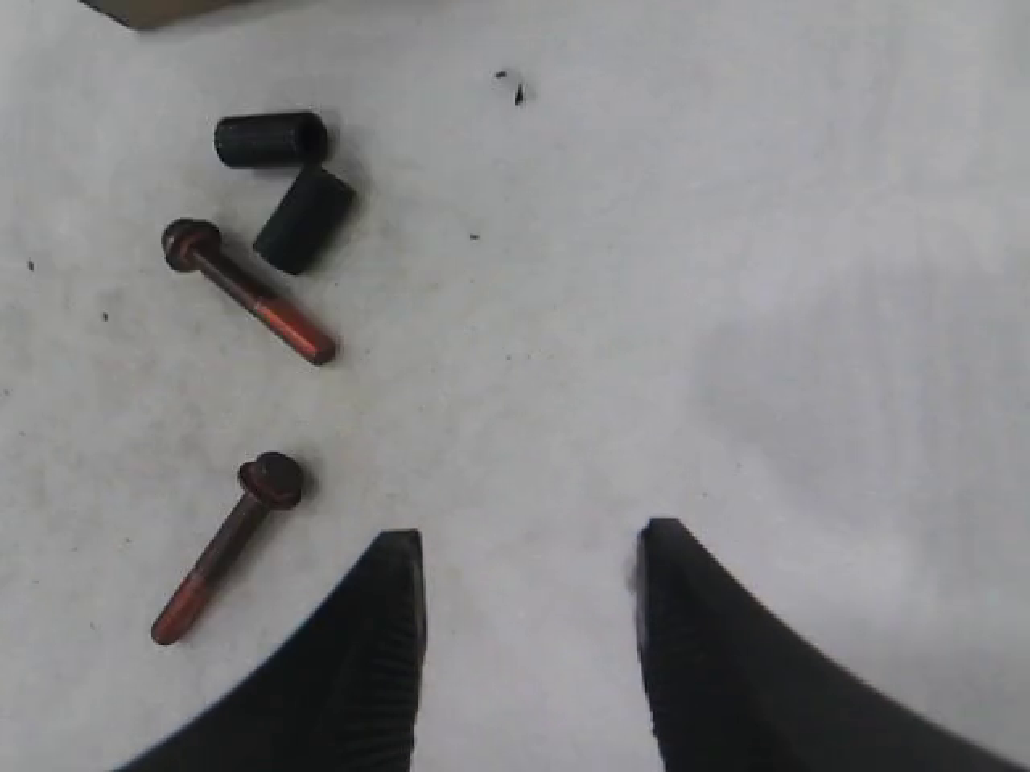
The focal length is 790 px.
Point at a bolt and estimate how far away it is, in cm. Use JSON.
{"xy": [274, 478], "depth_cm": 23.5}
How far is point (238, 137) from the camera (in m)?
0.258
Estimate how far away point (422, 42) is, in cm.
25.5
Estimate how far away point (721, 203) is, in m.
0.210
